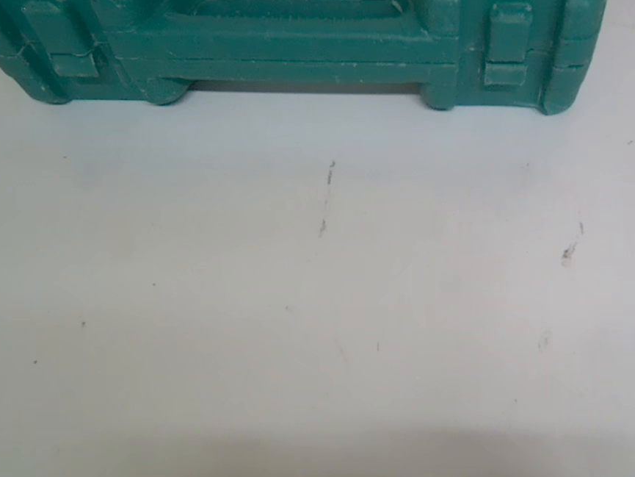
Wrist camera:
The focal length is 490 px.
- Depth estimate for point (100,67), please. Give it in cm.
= 24.1
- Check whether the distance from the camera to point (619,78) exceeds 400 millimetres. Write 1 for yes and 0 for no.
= 0
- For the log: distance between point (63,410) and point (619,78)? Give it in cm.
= 26.0
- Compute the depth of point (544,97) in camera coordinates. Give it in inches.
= 8.0
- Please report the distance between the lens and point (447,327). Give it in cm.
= 16.6
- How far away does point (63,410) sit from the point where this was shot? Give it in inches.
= 7.0
